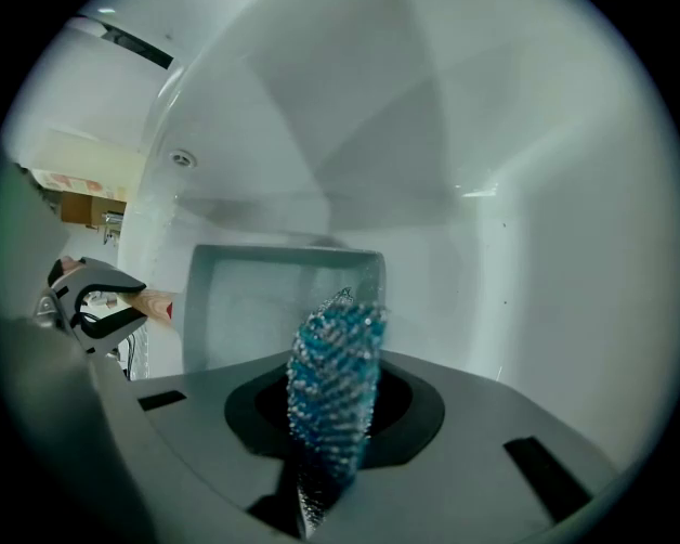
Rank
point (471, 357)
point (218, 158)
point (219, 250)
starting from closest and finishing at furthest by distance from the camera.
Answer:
point (218, 158) < point (471, 357) < point (219, 250)

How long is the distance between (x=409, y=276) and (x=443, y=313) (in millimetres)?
46

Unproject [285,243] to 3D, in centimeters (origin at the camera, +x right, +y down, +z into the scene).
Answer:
(-6.1, -3.2, 17.5)

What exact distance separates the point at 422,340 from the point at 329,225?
138mm

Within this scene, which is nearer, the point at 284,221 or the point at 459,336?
the point at 459,336

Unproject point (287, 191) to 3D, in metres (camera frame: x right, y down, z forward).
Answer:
(-0.051, -0.078, 0.145)

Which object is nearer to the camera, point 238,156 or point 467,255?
point 238,156

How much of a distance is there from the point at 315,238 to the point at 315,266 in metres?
0.028

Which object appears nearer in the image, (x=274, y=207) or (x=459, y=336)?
(x=459, y=336)

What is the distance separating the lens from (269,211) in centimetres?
17.3

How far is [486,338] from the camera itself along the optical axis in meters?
0.124

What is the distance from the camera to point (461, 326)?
127 millimetres

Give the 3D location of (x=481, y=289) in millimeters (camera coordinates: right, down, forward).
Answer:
(135, 18, 128)

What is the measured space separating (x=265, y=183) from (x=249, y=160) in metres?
0.029

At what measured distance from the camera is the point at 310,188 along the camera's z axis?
0.455ft

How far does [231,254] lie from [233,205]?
0.217 ft

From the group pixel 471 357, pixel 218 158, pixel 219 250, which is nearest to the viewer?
pixel 218 158

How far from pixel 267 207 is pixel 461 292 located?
218mm

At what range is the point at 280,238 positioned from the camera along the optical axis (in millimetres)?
177

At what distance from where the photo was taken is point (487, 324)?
125mm

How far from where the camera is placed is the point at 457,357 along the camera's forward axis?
4.96 inches

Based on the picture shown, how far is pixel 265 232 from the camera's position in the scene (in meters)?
0.182

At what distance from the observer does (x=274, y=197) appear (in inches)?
6.14
